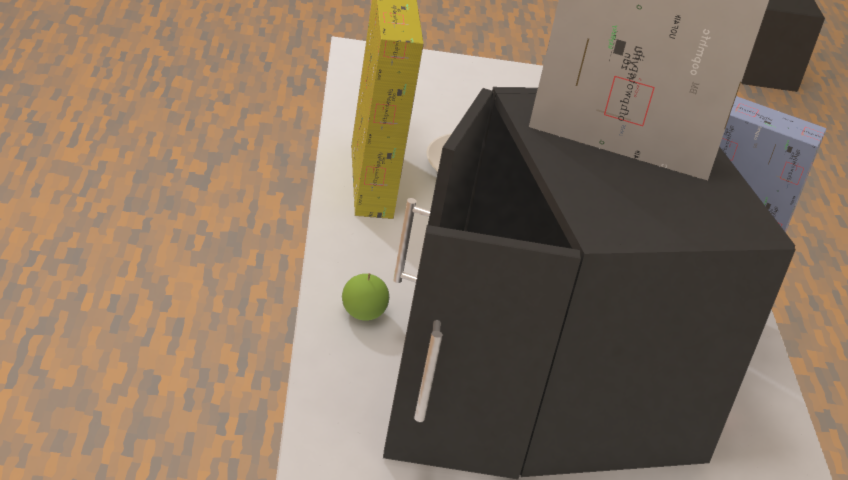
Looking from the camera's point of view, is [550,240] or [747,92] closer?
[550,240]

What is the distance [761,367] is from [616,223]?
47.3 cm

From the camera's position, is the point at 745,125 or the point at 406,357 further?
the point at 745,125

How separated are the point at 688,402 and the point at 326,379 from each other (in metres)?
0.43

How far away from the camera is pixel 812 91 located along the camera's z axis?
4.44 m

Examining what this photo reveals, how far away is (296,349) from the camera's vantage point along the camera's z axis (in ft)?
5.12

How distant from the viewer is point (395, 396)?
137.4 cm

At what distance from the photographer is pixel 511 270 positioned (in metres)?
1.27

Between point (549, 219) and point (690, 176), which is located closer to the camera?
point (690, 176)

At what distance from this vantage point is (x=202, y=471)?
2.58 m

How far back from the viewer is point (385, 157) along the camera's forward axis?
1754 mm

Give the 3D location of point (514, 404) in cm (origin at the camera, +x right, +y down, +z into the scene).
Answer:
(9.8, 17.7, 136.9)

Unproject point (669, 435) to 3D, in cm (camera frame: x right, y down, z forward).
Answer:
(28.2, 22.5, 146.0)

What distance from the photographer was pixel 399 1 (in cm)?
174.6

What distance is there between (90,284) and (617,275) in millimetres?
1977

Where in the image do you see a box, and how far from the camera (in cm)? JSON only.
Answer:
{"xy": [385, 105], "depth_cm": 170.5}

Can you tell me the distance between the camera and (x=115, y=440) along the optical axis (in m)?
2.61

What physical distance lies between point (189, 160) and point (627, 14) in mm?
2316
